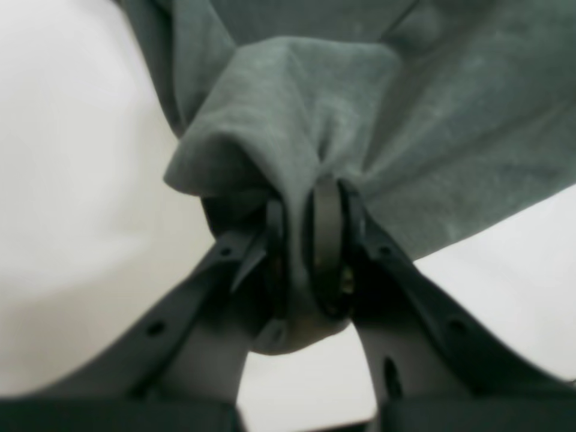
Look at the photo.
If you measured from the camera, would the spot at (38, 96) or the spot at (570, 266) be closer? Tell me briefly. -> The spot at (570, 266), I think.
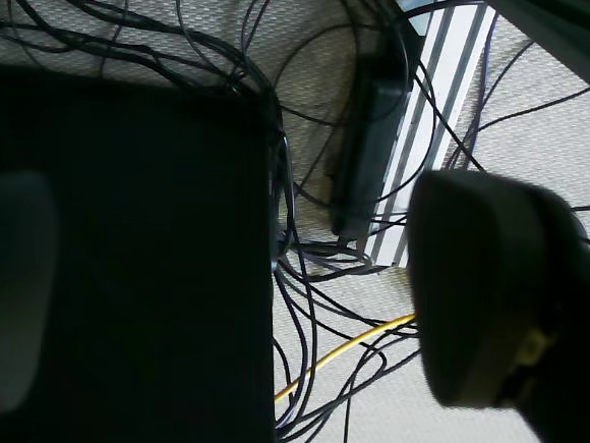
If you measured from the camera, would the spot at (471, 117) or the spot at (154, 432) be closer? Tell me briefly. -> The spot at (154, 432), I think.
